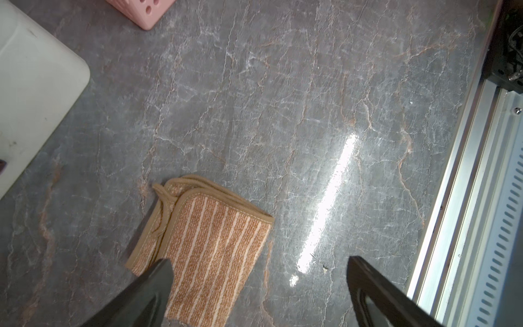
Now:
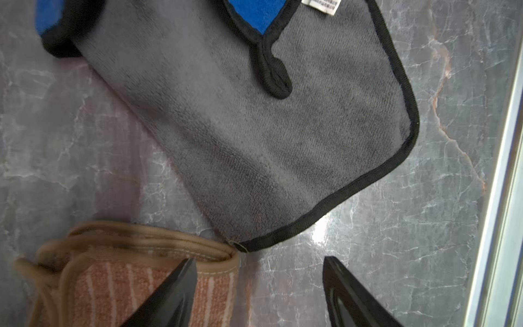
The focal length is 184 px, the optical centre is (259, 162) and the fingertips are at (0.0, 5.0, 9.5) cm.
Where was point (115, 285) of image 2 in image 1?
[205, 212]
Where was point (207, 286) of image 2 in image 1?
[256, 226]
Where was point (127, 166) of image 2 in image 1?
[221, 150]
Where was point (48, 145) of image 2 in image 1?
[181, 126]
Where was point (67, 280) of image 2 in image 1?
[182, 201]
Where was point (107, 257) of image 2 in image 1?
[208, 194]
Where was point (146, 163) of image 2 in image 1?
[231, 151]
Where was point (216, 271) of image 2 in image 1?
[263, 219]
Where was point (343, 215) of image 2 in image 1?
[336, 215]
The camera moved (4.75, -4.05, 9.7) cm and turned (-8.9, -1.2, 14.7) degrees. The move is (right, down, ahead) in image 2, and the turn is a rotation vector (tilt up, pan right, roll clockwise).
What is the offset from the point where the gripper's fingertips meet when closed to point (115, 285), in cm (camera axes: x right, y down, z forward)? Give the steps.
Same point in image 1: (205, 212)
Lens distortion: small
Corrected for the turn = (205, 212) rotated by (8.9, 1.2, -14.7) degrees = (221, 193)
Shift in x = 221 - 115 = 106 px
Pixels from centre = 221 - 259 = -38 px
Depth = (focal length * move right - pixels from centre * move ahead) / shift = (184 * 4.75 - (-38) * 9.7) / 106 = (874 - (-368.6)) / 106 = 1242.6 / 106 = 11.7 cm
Right of the camera ~ -9.2 cm
Down from the camera ~ 7.4 cm
Offset = (right, down, depth) - fingertips = (-9.2, 7.4, 11.7) - (0.0, 5.0, 9.5) = (-9.2, 2.4, 2.2) cm
Between the fingers? no
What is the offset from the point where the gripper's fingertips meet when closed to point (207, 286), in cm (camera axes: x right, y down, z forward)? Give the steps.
Same point in image 1: (256, 226)
Lens distortion: small
Corrected for the turn = (256, 226) rotated by (8.9, 1.2, -14.7) degrees = (272, 194)
Shift in y = 194 - 286 = -92 px
Pixels from centre = 194 - 162 = 32 px
Depth = (focal length * move down - pixels from centre * move ahead) / shift = (184 * (-4.05) - 32 * 9.7) / (-92) = (-745.2 - 310.4) / (-92) = -1055.6 / (-92) = 11.5 cm
Right of the camera ~ -3.3 cm
Down from the camera ~ 7.3 cm
Offset = (right, down, depth) - fingertips = (-3.3, 7.3, 11.5) - (0.0, 5.0, 9.5) = (-3.3, 2.3, 2.0) cm
Between the fingers? no
